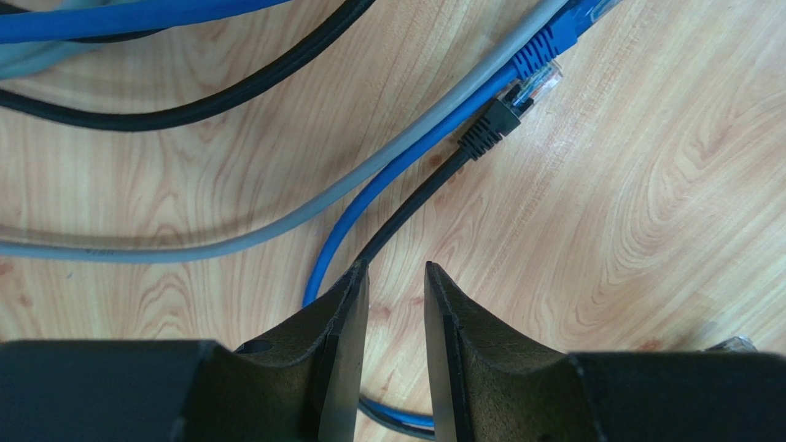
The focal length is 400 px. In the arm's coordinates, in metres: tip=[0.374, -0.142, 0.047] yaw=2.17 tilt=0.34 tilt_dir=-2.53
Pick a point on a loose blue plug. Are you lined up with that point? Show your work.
Loose blue plug: at (544, 59)
Going straight down, the gripper lands at: (397, 230)
Error right in the picture ≈ 0.048 m
Error up in the picture ≈ 0.072 m
Picture right, in the arm's axes = (cos(yaw), sin(yaw)) = (cos(2.17), sin(2.17)) = (-0.564, 0.826)
Picture up, in the arm's axes = (-sin(yaw), cos(yaw)) = (-0.826, -0.564)
Move = error right * picture right + error up * picture up = 0.048 * (-0.564, 0.826) + 0.072 * (-0.826, -0.564) = (-0.087, -0.001) m
New position = tip + move = (0.374, -0.142) + (-0.087, -0.001) = (0.287, -0.143) m
Length of the move = sqrt((-0.087)^2 + (-0.001)^2) = 0.087 m
Lined up (within 0.02 m)? 0.087 >= 0.02, so no
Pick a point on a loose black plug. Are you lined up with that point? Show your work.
Loose black plug: at (487, 129)
Going straight down, the gripper lands at: (397, 230)
Error right in the picture ≈ 0.034 m
Error up in the picture ≈ 0.047 m
Picture right, in the arm's axes = (cos(yaw), sin(yaw)) = (cos(2.17), sin(2.17)) = (-0.564, 0.826)
Picture up, in the arm's axes = (-sin(yaw), cos(yaw)) = (-0.826, -0.564)
Move = error right * picture right + error up * picture up = 0.034 * (-0.564, 0.826) + 0.047 * (-0.826, -0.564) = (-0.058, 0.002) m
New position = tip + move = (0.374, -0.142) + (-0.058, 0.002) = (0.316, -0.140) m
Length of the move = sqrt((-0.058)^2 + 0.002^2) = 0.058 m
Lined up (within 0.02 m)? 0.058 >= 0.02, so no
